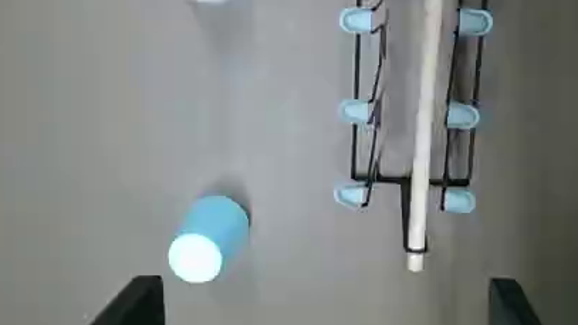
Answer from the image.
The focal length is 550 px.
> What is the projected distance from the fingertips to the light blue cup along the approach direction?
A. 0.392 m B. 0.201 m C. 0.103 m
A
> Do I correct left or right to get aligned with the light blue cup?
A. right B. left
B
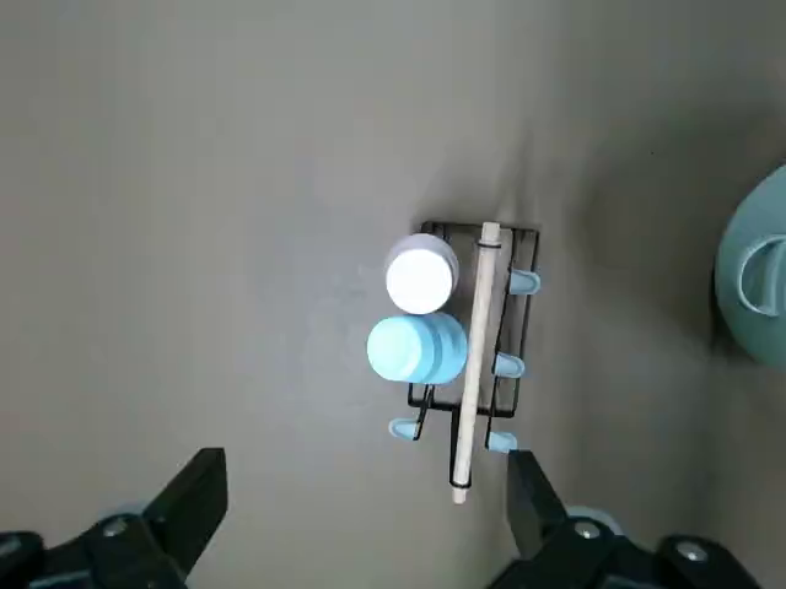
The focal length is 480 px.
> What is the projected distance from the fingertips to the light blue cup at column 410, row 349 along the approach direction?
A. 0.256 m B. 0.485 m
A
> Do I correct left or right to get aligned with the light blue cup at column 410, row 349?
A. right B. left
A
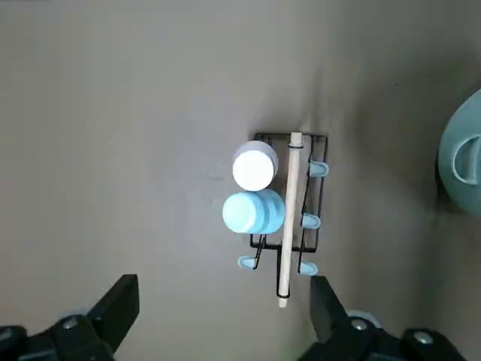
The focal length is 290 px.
> What is the projected distance from the fingertips to the light blue cup at column 249, row 212 along the approach direction?
A. 0.250 m B. 0.387 m C. 0.599 m D. 0.926 m
A
> Do I correct left or right to get aligned with the light blue cup at column 249, row 212?
A. right B. left
A
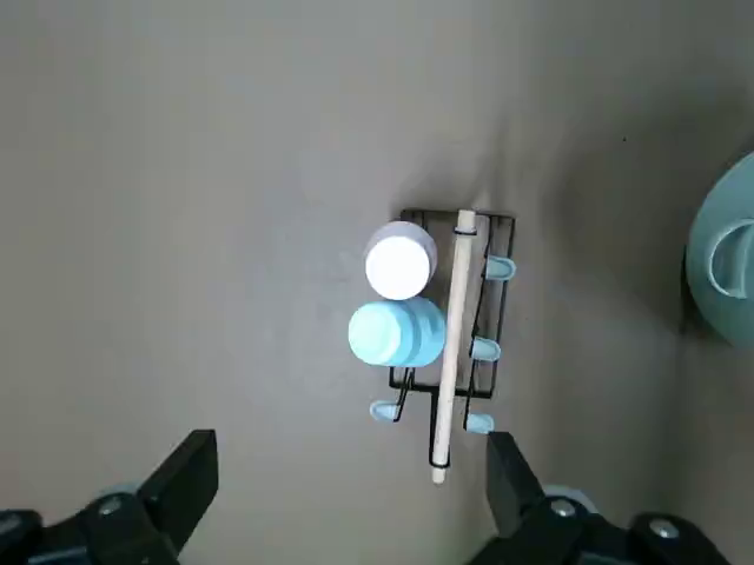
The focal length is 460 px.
> What is the projected distance from the fingertips to the light blue cup at column 391, row 332 along the approach direction?
A. 0.050 m B. 0.252 m C. 0.086 m D. 0.147 m
B
> Do I correct left or right to get aligned with the light blue cup at column 391, row 332?
A. right B. left
A
